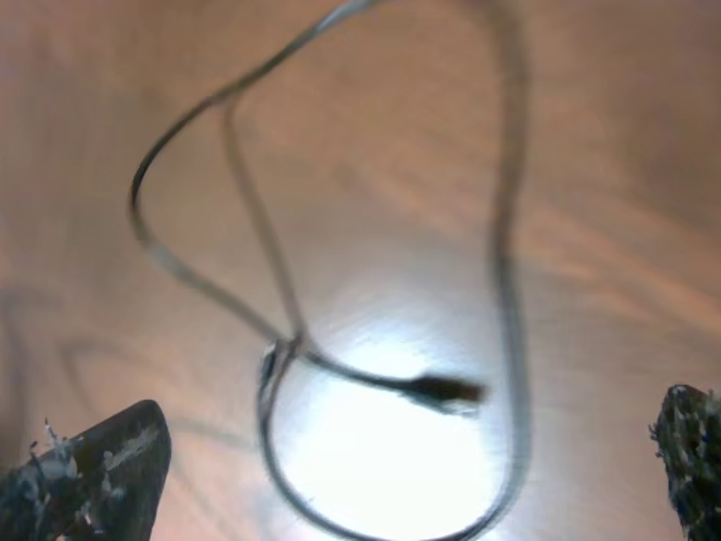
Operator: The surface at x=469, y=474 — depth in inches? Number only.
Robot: 10.8
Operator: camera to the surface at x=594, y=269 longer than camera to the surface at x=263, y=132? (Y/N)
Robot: N
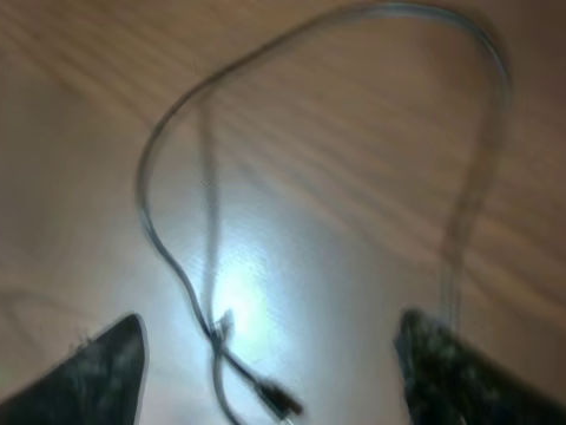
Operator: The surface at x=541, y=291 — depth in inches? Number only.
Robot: 10.4
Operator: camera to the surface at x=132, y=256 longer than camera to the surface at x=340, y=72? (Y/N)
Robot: Y
